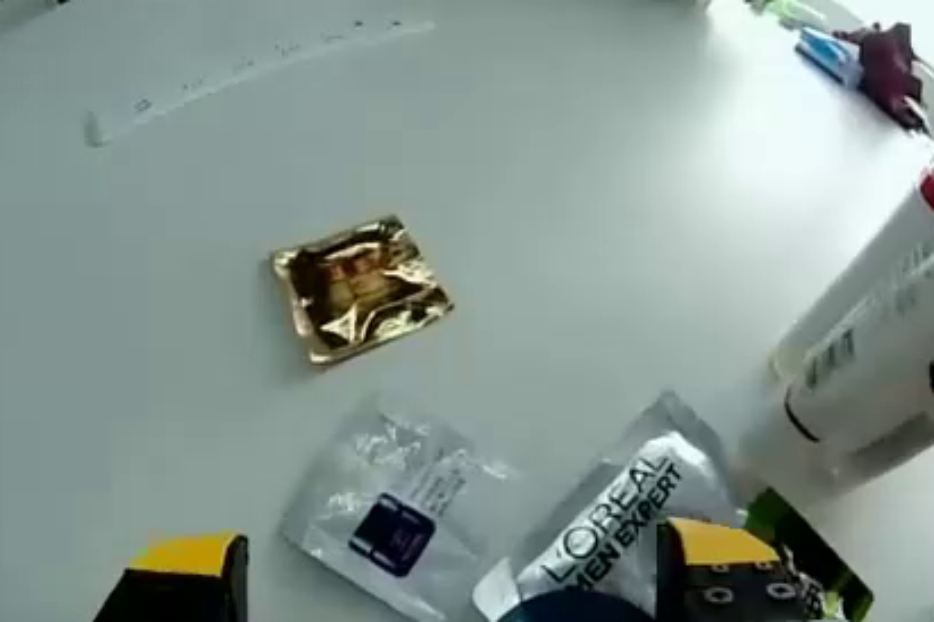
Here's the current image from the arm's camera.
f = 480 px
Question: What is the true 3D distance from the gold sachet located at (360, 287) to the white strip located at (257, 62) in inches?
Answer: about 10 inches

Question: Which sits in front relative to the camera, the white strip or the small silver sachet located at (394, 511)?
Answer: the small silver sachet

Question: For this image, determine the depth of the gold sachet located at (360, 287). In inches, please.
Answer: about 8 inches

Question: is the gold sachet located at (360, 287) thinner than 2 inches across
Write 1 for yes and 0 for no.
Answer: 0

